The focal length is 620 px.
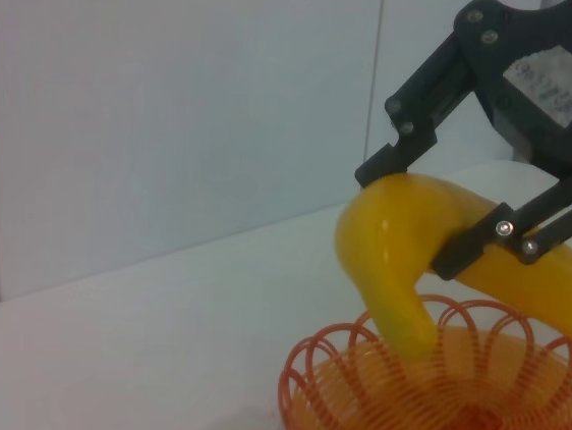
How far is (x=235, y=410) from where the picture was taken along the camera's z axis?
1.061 ft

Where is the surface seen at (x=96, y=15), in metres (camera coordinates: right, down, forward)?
(-0.121, -0.127, 0.402)

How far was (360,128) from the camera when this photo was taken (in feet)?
2.084

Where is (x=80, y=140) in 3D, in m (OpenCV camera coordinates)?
(-0.137, -0.050, 0.419)

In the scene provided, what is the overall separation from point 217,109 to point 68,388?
24.6cm

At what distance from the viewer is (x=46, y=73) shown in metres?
0.390

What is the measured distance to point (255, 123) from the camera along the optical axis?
529 millimetres

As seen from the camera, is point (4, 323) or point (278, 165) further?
point (278, 165)

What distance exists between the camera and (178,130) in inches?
18.64

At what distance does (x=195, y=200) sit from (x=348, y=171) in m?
0.197

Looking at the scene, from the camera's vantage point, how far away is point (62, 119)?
16.00 inches

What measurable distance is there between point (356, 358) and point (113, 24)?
0.878ft

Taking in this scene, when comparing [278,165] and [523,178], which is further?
[523,178]

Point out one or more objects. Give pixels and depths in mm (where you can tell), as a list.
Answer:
- basket (327, 405): 279 mm
- pale wall (175, 109): 466 mm
- banana (398, 252)

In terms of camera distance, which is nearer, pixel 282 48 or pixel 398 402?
pixel 398 402

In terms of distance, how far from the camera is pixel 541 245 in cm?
19.7

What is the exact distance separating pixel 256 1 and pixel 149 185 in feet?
0.549

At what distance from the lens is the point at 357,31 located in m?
0.587
